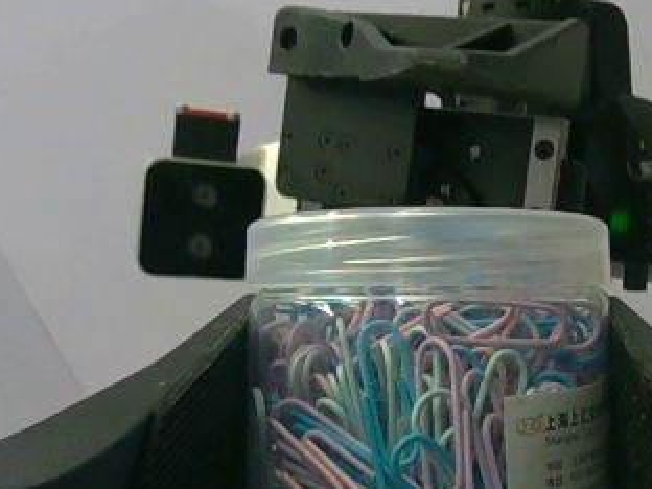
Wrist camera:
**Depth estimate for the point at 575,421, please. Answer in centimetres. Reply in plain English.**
The point at 575,421 has a depth from the camera of 11.2 cm.

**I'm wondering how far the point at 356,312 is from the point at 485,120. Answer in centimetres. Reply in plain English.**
The straight-line distance between the point at 485,120 and the point at 356,312 is 14.4 cm.

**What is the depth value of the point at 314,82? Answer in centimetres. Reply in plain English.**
Judging by eye, the point at 314,82 is 25.9 cm from the camera.

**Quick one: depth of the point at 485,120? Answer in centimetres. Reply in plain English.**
The depth at the point at 485,120 is 24.3 cm.

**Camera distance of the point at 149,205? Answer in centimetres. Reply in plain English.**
Along the camera's viewing axis, the point at 149,205 is 29.2 cm out.

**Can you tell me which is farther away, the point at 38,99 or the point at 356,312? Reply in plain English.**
Given the point at 38,99 and the point at 356,312, the farther one from the lens is the point at 38,99.

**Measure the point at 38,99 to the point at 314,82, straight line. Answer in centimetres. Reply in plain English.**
As the crow flies, the point at 38,99 to the point at 314,82 is 71.7 cm.

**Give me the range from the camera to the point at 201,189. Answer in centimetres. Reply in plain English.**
The depth at the point at 201,189 is 29.5 cm.

